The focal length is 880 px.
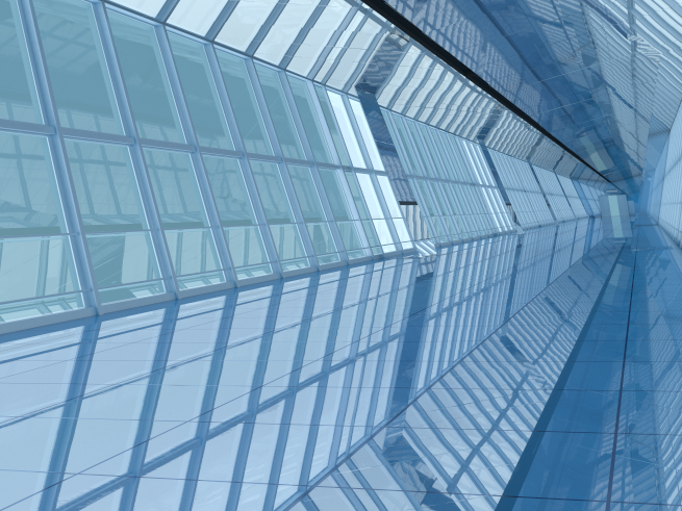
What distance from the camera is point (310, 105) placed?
41472 millimetres

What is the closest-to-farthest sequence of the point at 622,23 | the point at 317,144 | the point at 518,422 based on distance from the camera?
the point at 518,422, the point at 622,23, the point at 317,144

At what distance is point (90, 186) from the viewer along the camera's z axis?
39617mm

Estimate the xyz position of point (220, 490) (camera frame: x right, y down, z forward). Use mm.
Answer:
(-447, 805, 3656)

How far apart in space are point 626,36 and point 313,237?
21365mm

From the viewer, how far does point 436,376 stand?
587cm

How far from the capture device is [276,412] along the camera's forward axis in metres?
5.01

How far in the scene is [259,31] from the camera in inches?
582

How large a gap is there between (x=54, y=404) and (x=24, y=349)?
9.44 ft

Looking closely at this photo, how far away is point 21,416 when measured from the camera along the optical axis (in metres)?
5.19

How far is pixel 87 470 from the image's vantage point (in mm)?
4011

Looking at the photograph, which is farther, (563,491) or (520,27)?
(520,27)

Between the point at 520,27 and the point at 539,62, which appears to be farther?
the point at 539,62

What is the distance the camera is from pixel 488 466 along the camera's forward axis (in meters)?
3.83

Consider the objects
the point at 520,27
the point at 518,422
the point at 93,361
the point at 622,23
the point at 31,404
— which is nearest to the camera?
the point at 518,422

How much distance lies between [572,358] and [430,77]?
13.1 metres

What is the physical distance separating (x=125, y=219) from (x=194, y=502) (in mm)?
35994

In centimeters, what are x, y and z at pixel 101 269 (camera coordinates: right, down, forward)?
(-1009, 57, 3906)

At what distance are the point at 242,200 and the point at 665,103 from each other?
1951 cm

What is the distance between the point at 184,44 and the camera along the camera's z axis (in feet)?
131

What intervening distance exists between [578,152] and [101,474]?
43643mm

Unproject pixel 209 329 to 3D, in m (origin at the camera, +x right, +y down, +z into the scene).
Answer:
(-1.25, 0.66, 9.03)

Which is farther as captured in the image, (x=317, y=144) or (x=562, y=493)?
(x=317, y=144)
